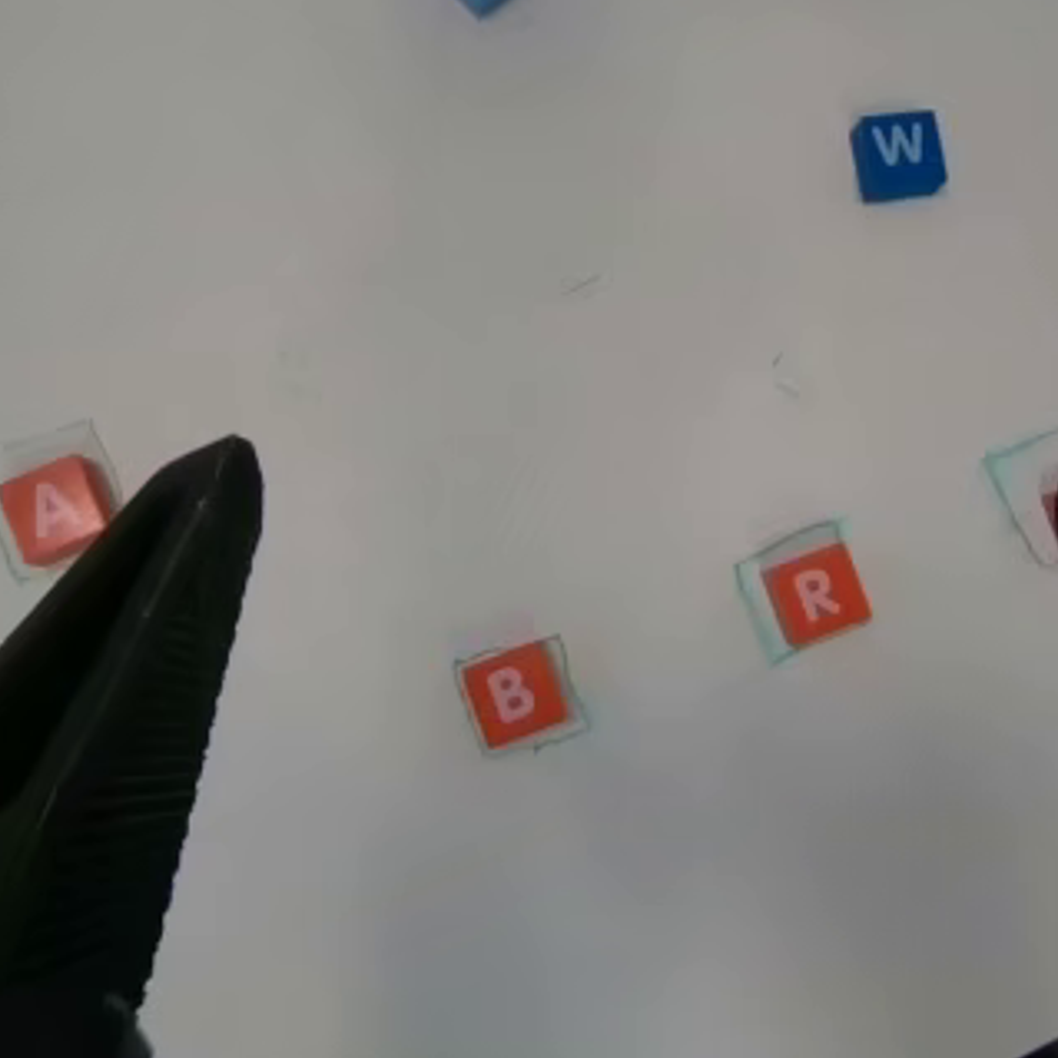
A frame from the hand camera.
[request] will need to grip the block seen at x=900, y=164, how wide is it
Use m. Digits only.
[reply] 0.032
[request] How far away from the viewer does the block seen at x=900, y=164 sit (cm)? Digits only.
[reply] 40.7
